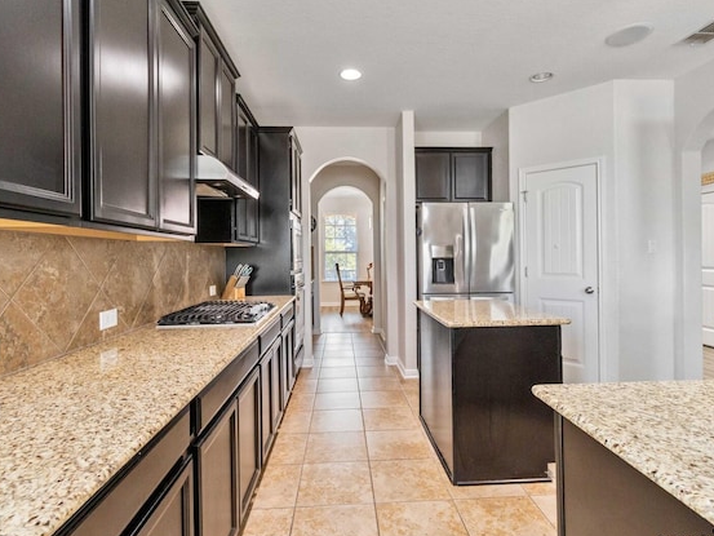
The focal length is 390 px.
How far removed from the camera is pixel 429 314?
2504 mm

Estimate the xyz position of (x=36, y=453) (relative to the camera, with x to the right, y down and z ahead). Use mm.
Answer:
(-592, 343, 712)

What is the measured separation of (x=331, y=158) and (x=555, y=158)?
232 cm

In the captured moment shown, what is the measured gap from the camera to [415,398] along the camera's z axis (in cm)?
338

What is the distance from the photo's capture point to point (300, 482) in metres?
2.14

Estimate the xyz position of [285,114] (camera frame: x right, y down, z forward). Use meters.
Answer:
(-0.73, -1.58, 3.97)

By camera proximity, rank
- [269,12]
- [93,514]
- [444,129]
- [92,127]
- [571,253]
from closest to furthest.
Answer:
1. [93,514]
2. [92,127]
3. [269,12]
4. [571,253]
5. [444,129]

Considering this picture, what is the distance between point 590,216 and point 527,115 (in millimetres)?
1146

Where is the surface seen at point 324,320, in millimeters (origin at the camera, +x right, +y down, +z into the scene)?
(-627, 1027, 7509)

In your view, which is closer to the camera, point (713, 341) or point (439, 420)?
point (439, 420)

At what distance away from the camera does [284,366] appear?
9.58 ft

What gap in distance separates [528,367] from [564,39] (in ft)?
7.27

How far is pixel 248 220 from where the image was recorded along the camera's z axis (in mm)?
3171

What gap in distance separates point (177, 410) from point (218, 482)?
0.59m

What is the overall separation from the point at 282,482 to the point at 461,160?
3.55 meters

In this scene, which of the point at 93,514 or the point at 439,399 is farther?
the point at 439,399

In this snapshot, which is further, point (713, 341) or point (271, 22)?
point (713, 341)

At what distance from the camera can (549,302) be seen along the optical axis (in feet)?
12.1

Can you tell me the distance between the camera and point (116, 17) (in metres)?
1.24

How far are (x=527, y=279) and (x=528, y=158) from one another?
1.18 metres

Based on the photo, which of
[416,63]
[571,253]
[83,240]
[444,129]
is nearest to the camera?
[83,240]

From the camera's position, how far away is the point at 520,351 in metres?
2.07

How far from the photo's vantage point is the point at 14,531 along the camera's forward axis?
513mm
